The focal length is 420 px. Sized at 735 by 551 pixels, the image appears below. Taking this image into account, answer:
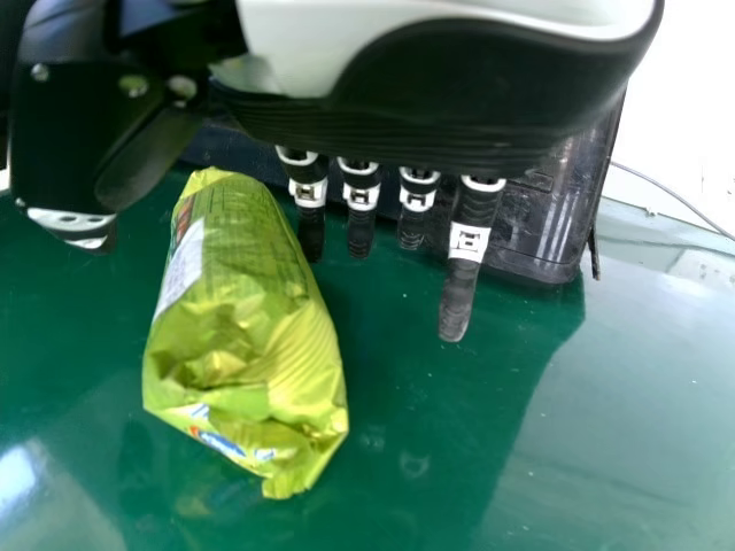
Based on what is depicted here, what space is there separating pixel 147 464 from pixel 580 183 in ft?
0.705

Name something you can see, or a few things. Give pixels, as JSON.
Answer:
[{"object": "packet", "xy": [247, 333]}]

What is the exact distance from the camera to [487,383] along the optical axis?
14.8cm

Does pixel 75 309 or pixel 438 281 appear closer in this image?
pixel 75 309

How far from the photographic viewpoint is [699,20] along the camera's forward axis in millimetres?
408

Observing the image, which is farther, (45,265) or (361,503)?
(45,265)

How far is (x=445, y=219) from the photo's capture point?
0.761 ft

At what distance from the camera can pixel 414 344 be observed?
0.167 meters

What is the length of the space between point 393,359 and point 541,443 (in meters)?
0.063

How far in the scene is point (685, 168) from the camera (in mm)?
482

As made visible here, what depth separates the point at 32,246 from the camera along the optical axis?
0.652 feet

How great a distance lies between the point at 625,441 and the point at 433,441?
0.069 meters

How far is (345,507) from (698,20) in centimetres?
65.1

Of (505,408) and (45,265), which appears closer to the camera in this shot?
(505,408)

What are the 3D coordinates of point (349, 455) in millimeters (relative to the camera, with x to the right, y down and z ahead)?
(-10, 59, 111)

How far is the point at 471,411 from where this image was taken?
13.3 centimetres

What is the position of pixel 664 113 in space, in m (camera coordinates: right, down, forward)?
(0.380, -0.183, 0.472)

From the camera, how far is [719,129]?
1.467 ft
